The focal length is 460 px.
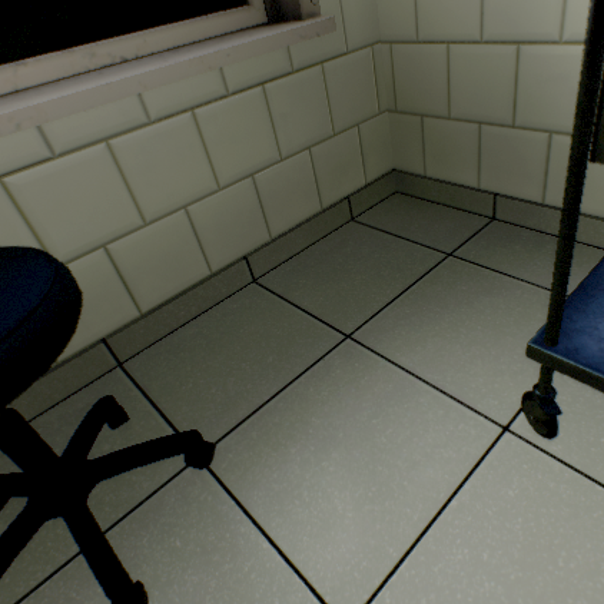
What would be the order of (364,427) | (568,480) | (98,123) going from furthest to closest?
(98,123), (364,427), (568,480)

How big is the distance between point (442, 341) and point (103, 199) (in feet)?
3.23

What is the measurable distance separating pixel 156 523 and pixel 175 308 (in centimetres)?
66

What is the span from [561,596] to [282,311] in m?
1.01

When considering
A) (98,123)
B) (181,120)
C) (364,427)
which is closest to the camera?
(364,427)

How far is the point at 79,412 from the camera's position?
1.34m

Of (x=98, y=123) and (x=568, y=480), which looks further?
(x=98, y=123)

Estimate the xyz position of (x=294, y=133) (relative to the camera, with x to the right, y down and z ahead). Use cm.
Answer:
(-2, -58, 155)

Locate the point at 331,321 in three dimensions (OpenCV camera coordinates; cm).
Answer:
(10, 6, 140)

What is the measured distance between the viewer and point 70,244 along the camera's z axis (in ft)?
4.12

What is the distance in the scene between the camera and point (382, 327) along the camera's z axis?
1327 millimetres

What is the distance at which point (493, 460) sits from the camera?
3.08 ft

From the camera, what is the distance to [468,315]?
1.28 meters

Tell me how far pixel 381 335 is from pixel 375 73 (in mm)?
1033

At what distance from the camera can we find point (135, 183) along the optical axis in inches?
51.0

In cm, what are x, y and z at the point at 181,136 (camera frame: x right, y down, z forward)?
(-34, -47, 132)

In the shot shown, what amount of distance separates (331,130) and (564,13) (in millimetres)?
803

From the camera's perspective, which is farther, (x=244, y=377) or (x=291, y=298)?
(x=291, y=298)

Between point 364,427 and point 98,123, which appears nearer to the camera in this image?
point 364,427

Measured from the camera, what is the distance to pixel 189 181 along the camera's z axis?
4.56ft

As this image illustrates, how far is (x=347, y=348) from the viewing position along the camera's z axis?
1.29 metres

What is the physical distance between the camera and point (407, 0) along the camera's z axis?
146 centimetres

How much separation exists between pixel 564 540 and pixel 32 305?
95cm
